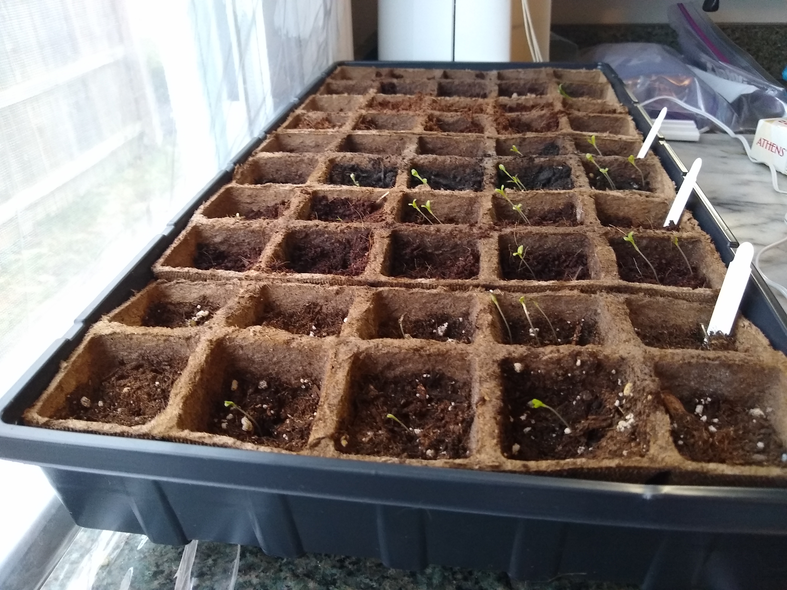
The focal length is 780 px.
1. Can you tell me whether the surface at [322, 489] or the green seedling near [640, 252] is closer to the camera?
The surface at [322, 489].
2. Can you tell me whether the surface at [556, 239] or the plant marker stake near [732, 291] is closer to the camera?
The plant marker stake near [732, 291].
3. i need the depth for the surface at [556, 328]
34.2cm.
4. dist the plant marker stake near [732, 291] to the green seedling near [640, 252]?
6.5cm.
5. How far does the camera sit from the surface at [74, 82]?
34.3cm.
6. I want to know how far the surface at [556, 239] is from the surface at [556, 328].
6.1cm.
7. In three-dimensional space, how far apart are the surface at [74, 82] and the surface at [322, 489]?
21.6cm.
